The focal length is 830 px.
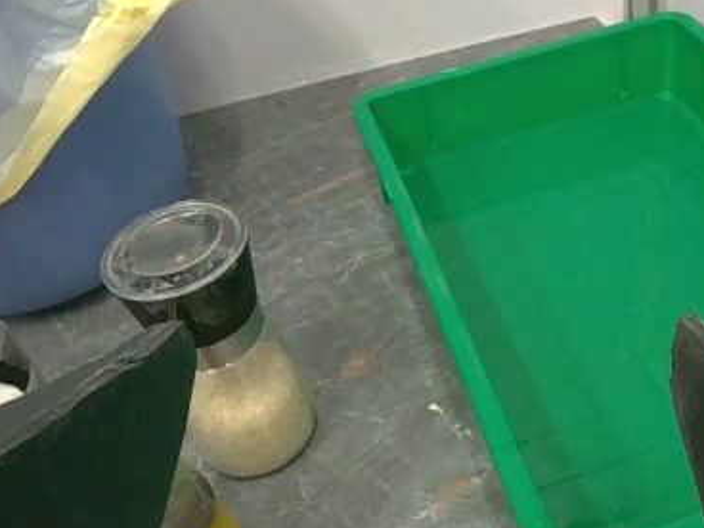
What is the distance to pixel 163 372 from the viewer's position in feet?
0.451

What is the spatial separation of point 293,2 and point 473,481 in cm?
44.2

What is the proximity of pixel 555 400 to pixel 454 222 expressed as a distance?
15.7cm

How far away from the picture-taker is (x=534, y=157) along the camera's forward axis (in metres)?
0.567

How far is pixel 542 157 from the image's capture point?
0.565 metres

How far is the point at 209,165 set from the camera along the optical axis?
0.653 metres

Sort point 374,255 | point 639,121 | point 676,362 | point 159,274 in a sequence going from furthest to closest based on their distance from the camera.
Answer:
1. point 639,121
2. point 374,255
3. point 159,274
4. point 676,362

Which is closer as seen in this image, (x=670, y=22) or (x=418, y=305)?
(x=418, y=305)

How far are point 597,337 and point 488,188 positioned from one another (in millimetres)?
153

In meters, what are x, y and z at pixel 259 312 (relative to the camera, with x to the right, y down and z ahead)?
(-0.040, 0.022, 0.382)

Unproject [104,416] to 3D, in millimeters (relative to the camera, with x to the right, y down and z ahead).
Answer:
(-33, 20, 115)

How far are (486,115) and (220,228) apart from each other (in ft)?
0.921

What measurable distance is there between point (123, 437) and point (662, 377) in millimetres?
346

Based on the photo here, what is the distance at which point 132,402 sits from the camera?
0.126m

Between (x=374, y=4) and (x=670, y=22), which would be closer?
(x=670, y=22)

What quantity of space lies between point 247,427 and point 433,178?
243 mm

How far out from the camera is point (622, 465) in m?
0.378

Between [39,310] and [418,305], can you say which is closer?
[418,305]

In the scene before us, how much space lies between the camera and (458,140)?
587mm

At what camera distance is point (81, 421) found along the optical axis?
10.8cm

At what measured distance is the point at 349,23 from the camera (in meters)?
0.698

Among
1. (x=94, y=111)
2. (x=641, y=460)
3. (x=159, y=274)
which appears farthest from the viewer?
(x=94, y=111)

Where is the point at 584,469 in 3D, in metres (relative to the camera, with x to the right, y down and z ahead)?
(0.110, 0.097, 0.382)
